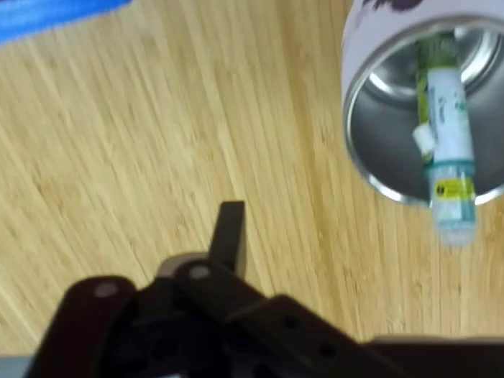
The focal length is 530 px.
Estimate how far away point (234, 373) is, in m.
0.097
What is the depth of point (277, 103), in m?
0.345
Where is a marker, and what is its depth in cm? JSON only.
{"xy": [449, 132], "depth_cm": 23.2}
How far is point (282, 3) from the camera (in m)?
0.304
